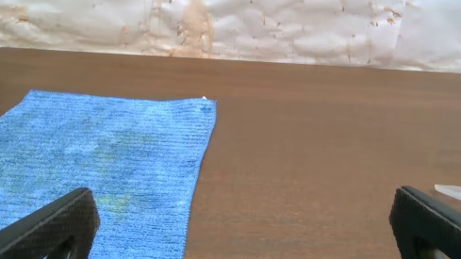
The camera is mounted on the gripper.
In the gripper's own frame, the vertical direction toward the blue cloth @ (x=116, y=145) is down.
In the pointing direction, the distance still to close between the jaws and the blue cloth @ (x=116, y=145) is 22.9 centimeters.
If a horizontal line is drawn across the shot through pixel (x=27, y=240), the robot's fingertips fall above it.
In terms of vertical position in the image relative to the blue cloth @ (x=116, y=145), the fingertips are further down.
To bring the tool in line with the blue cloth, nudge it left.
